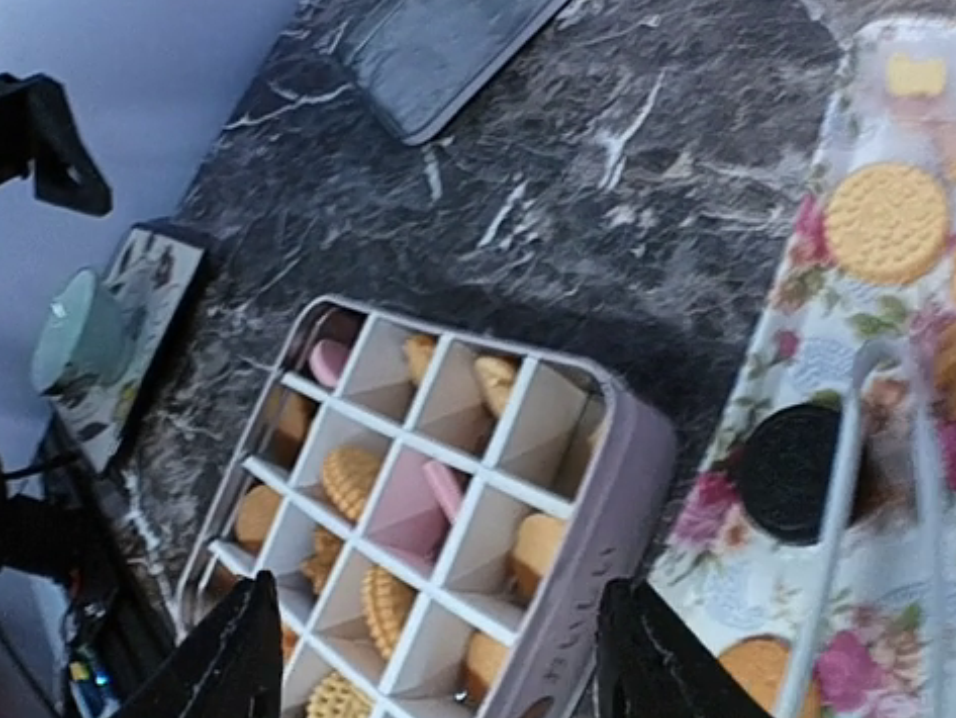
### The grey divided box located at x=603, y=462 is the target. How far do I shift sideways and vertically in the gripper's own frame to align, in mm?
50 mm to the right, 54 mm down

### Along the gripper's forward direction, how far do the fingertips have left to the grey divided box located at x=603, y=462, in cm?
9.2 cm

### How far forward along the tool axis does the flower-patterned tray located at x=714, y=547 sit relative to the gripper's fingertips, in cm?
8.6 cm

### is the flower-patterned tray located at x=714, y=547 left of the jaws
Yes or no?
no

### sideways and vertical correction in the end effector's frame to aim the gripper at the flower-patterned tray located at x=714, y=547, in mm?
94 mm to the right, 92 mm down

